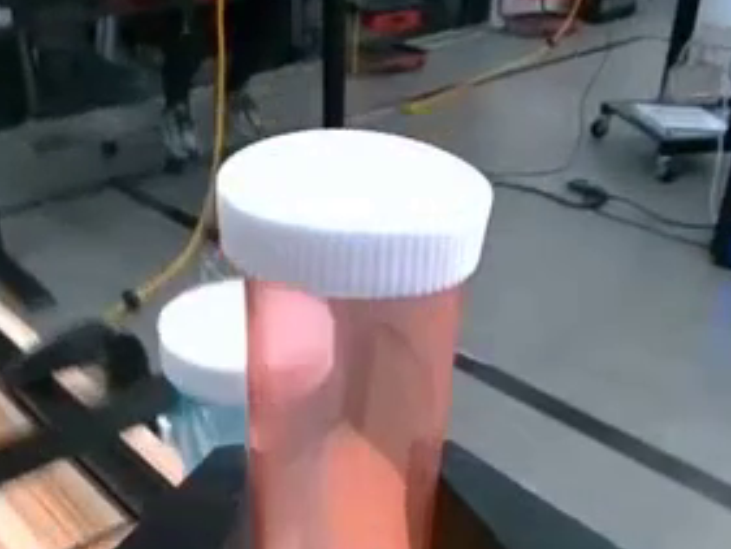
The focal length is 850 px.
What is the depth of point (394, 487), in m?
0.088
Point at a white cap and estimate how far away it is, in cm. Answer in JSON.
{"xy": [357, 206], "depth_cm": 7.6}
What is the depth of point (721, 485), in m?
1.614
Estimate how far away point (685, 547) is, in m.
1.475
